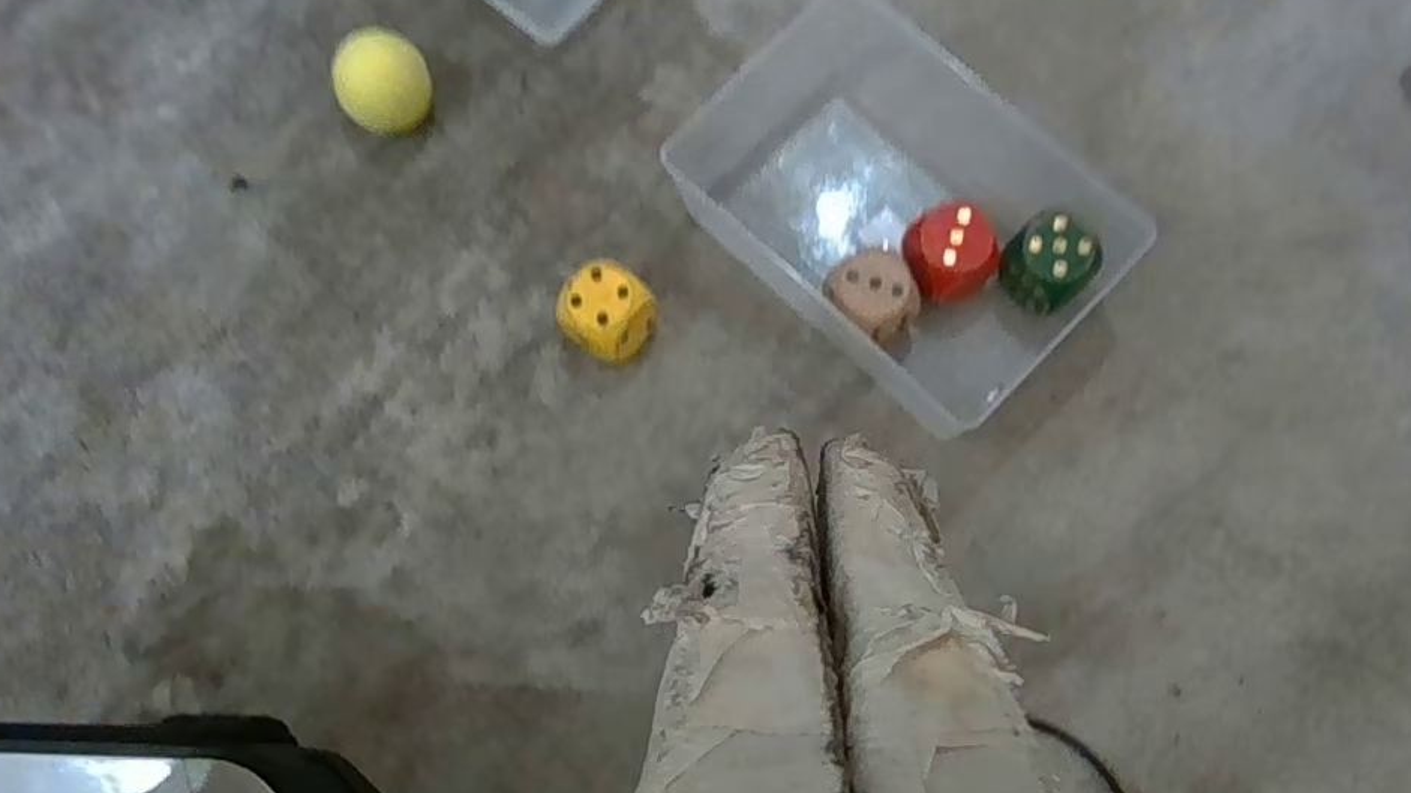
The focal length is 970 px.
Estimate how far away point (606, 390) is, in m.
0.663
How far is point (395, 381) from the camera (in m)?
0.673
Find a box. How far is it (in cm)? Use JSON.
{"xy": [853, 129], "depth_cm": 68.5}
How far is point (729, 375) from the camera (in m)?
0.660
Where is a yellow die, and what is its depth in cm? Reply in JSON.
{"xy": [608, 306], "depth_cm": 61.9}
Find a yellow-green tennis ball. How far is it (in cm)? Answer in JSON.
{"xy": [381, 74], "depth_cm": 65.4}
